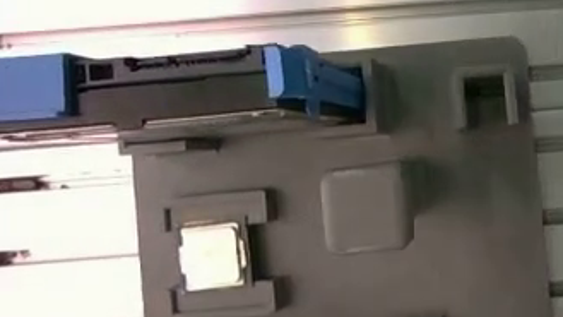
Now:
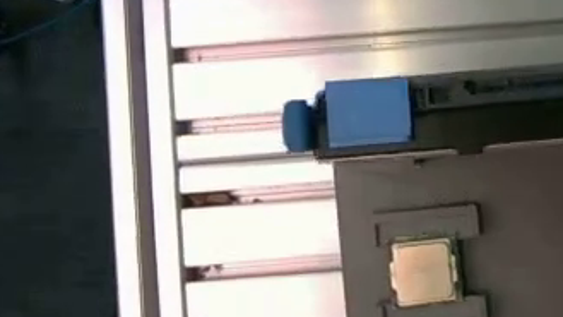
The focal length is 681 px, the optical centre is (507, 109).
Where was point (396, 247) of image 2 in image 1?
[184, 232]
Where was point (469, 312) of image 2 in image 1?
[259, 297]
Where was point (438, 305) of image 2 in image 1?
[227, 290]
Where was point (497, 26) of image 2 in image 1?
[299, 13]
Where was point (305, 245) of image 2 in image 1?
[111, 231]
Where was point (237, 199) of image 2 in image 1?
[44, 185]
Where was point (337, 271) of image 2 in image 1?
[136, 256]
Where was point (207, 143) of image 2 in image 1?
hidden
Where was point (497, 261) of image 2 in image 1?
[291, 246]
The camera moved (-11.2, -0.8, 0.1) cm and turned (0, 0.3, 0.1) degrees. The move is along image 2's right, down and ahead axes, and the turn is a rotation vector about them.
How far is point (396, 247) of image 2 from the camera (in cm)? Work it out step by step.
Same point in image 1: (184, 232)
Lens distortion: small
Without the rotation = (184, 232) rotated by (0, -0.3, -0.1) degrees = (180, 233)
Parallax in x = 180 - 396 = -216 px
Pixels from centre = 180 - 507 = -327 px
Depth = (focal length * move right - pixels from centre * move ahead) / parallax = (681 * (-11.2) - (-327) * 0.1) / (-216) = (-7627.2 - (-32.7)) / (-216) = -7594.5 / (-216) = 35.2 cm
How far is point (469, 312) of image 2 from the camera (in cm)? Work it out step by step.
Same point in image 1: (259, 297)
Lens distortion: small
Without the rotation = (259, 297) rotated by (0, -0.3, -0.1) degrees = (255, 298)
Parallax in x = 255 - 469 = -214 px
Pixels from centre = 255 - 507 = -252 px
Depth = (focal length * move right - pixels from centre * move ahead) / parallax = (681 * (-11.2) - (-252) * 0.1) / (-214) = (-7627.2 - (-25.2)) / (-214) = -7602 / (-214) = 35.5 cm
